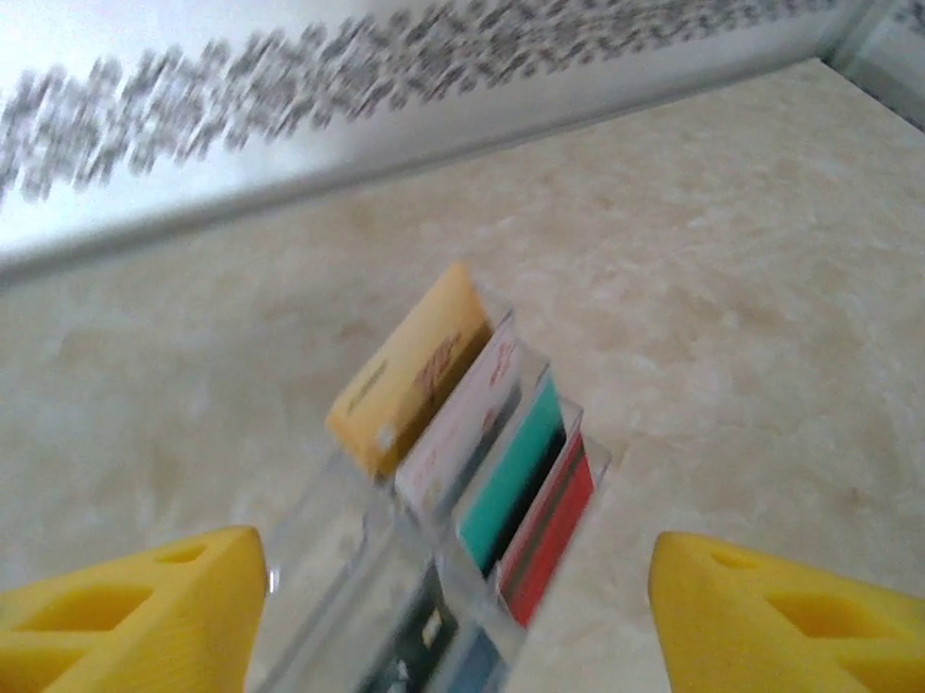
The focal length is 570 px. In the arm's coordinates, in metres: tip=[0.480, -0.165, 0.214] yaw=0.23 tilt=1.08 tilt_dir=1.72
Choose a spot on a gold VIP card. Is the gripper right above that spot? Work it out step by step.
Gold VIP card: pixel (402, 386)
Where the gripper would land: (400, 662)
Gap right in the image ≈ -0.008 m
Gap up in the image ≈ 0.089 m
Image right, in the arm's axes = (cos(yaw), sin(yaw)) = (cos(0.23), sin(0.23)) = (0.974, 0.228)
Image up, in the arm's axes = (-sin(yaw), cos(yaw)) = (-0.228, 0.974)
Move = gap right × image right + gap up × image up = -0.008 × (0.974, 0.228) + 0.089 × (-0.228, 0.974) = (-0.028, 0.085) m
Goal = tip + move = (0.480, -0.165) + (-0.028, 0.085) = (0.452, -0.080) m
Distance to move = √((-0.028)² + 0.085²) = 0.089 m
Lined up (within 0.02 m)? 0.089 ≥ 0.02, so no
